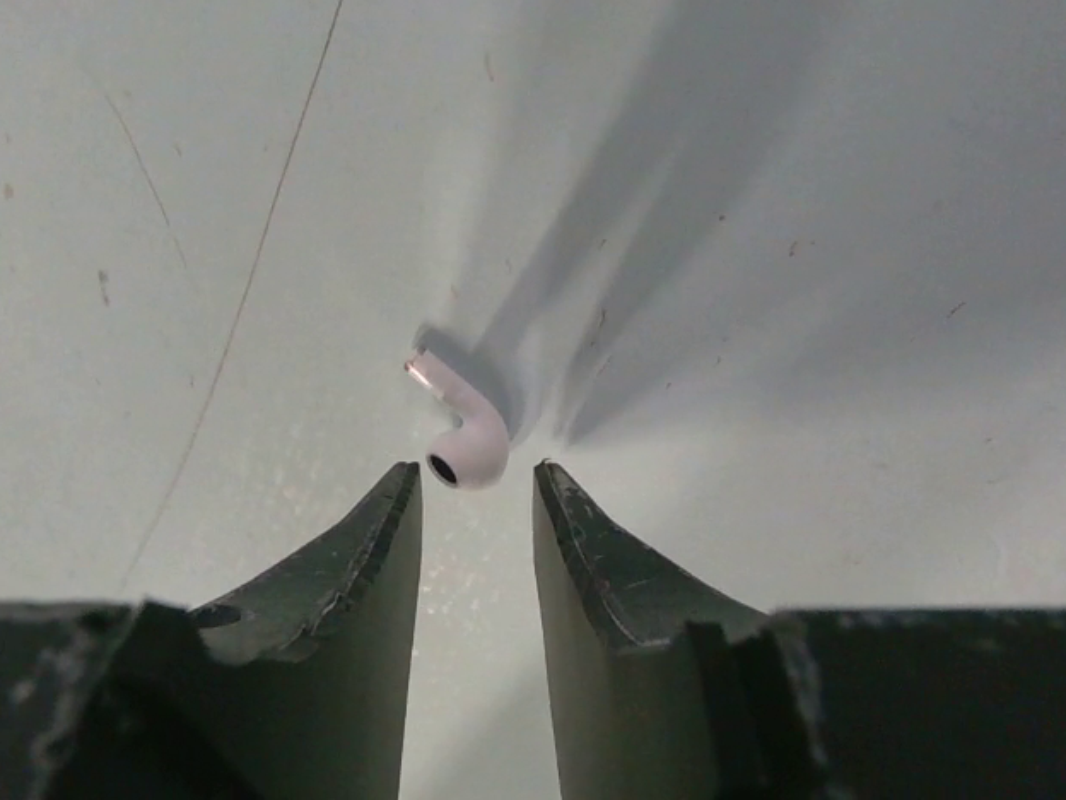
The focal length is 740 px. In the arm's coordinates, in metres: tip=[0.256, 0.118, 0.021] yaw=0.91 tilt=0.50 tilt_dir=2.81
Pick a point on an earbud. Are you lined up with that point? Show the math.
Earbud: pixel (470, 448)
Going straight down, the gripper lands at: (482, 462)
Offset right in the image ≈ -0.002 m
Offset up in the image ≈ 0.003 m
Image right, in the arm's axes = (cos(yaw), sin(yaw)) = (cos(0.91), sin(0.91)) = (0.614, 0.790)
Image up, in the arm's axes = (-sin(yaw), cos(yaw)) = (-0.790, 0.614)
Move = offset right × image right + offset up × image up = -0.002 × (0.614, 0.790) + 0.003 × (-0.790, 0.614) = (-0.004, 0.000) m
Target = tip + move = (0.256, 0.118) + (-0.004, 0.000) = (0.252, 0.118) m
Length of the move = √((-0.004)² + 0.000²) = 0.004 m
Lined up (within 0.02 m)? 0.004 < 0.02, so yes
